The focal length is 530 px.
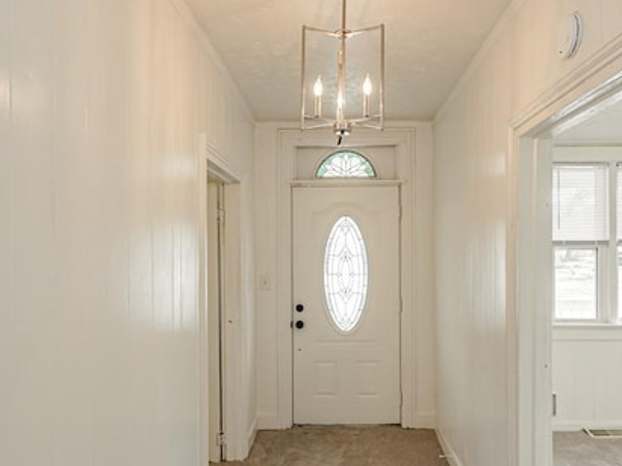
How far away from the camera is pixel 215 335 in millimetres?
3830

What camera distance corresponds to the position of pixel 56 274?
4.23 feet

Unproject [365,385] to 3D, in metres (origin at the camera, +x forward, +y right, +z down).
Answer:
(4.52, 0.48, 1.33)

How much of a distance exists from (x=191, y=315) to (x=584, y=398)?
358 cm

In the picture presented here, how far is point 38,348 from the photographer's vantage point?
121 cm

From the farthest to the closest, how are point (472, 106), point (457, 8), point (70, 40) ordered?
1. point (472, 106)
2. point (457, 8)
3. point (70, 40)

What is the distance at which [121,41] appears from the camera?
1.74 m

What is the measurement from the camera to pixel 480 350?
286 centimetres

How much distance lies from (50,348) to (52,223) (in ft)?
0.97

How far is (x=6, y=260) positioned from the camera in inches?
42.8

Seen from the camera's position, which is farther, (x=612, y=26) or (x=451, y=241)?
(x=451, y=241)

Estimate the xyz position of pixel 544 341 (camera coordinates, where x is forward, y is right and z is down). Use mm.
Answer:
(2225, 1016, 472)

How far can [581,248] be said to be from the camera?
4.45 metres

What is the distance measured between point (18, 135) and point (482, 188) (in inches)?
90.4

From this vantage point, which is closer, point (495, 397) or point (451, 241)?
point (495, 397)

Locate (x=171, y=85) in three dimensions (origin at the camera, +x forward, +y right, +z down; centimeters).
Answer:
(226, -58, -61)

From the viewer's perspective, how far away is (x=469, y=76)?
3189mm

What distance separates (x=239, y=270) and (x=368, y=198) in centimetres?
136

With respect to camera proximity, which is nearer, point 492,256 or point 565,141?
point 492,256

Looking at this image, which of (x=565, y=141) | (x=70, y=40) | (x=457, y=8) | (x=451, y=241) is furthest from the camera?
(x=565, y=141)

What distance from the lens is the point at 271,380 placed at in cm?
451

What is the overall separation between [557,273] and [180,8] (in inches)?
145

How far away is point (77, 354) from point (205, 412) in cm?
140
